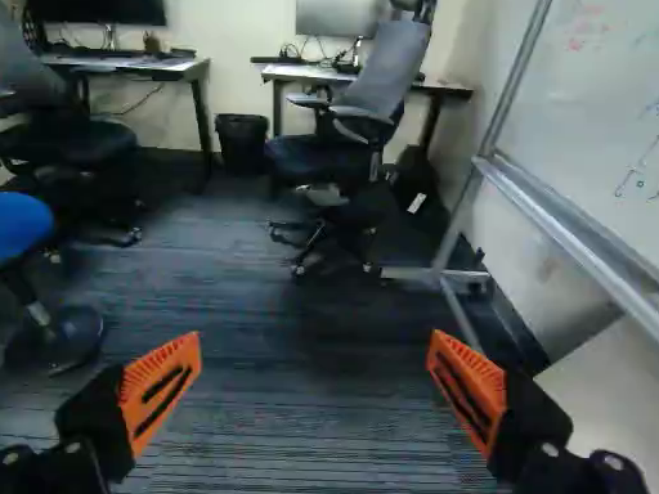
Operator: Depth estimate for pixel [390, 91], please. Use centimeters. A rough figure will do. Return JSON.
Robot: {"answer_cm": 128}
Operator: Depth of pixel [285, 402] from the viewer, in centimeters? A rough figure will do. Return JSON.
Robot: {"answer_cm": 102}
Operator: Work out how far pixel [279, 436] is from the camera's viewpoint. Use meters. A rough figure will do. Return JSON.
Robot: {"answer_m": 0.93}
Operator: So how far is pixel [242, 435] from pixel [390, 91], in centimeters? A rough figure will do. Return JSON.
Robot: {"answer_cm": 136}
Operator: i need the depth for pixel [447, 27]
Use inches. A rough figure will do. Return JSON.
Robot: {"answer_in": 86}
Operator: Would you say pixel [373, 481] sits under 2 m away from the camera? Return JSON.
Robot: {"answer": true}
